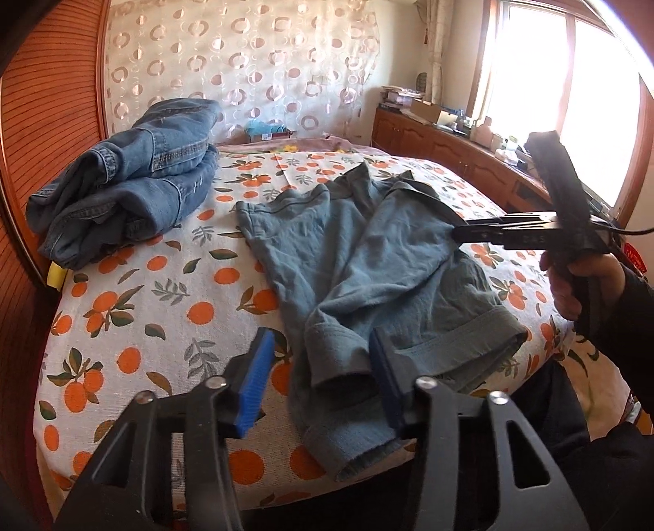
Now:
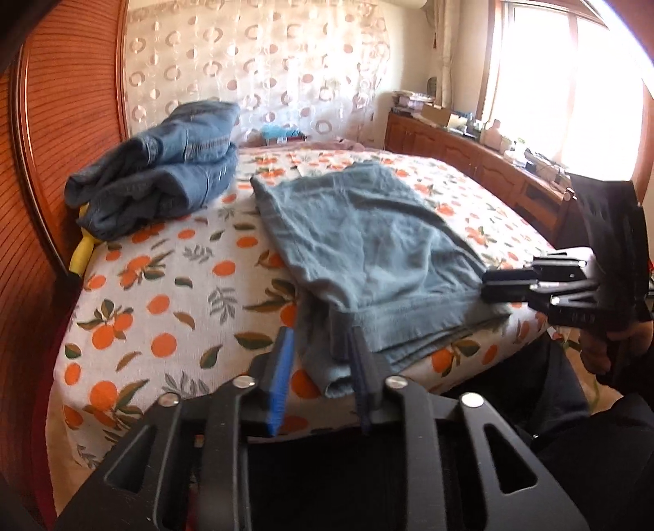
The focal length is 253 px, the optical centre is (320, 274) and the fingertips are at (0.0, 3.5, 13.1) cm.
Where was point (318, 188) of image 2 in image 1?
[307, 206]
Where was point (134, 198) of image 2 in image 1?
[96, 222]
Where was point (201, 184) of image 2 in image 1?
[171, 202]
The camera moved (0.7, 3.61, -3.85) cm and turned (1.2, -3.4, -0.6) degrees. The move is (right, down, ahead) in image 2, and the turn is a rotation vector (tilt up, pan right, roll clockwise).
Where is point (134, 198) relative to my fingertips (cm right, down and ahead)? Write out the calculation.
In image 1: (96, 222)
Lens distortion: too large to triangulate
Estimated depth ≈ 21.3 cm
Right of the camera ≈ -20.4 cm
Down from the camera ≈ -8.3 cm
Offset = (right, down, depth) − fingertips = (-20.4, -8.3, 21.3) − (0.0, 3.5, 13.1) = (-20.4, -11.8, 8.2) cm
Is that point where the fingertips would close? no
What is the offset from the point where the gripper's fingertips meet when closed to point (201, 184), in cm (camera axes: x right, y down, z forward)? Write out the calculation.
In image 1: (171, 202)
Lens distortion: too large to triangulate
Estimated depth ≈ 25.2 cm
Right of the camera ≈ -13.6 cm
Down from the camera ≈ -10.2 cm
Offset = (right, down, depth) − fingertips = (-13.6, -10.2, 25.2) − (0.0, 3.5, 13.1) = (-13.6, -13.7, 12.1) cm
Is that point where the fingertips would close? no
